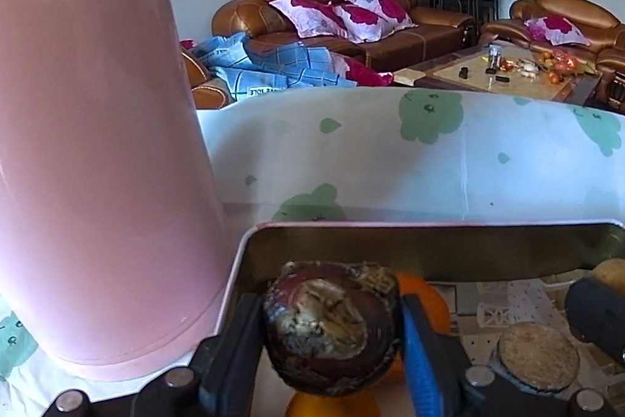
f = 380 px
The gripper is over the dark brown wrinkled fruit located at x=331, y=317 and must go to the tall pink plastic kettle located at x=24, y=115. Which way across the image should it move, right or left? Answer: Left
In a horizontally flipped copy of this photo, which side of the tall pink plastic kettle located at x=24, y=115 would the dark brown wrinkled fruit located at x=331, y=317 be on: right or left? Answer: Left
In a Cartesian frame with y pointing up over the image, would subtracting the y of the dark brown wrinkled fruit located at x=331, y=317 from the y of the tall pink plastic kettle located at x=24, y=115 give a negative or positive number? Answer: Positive
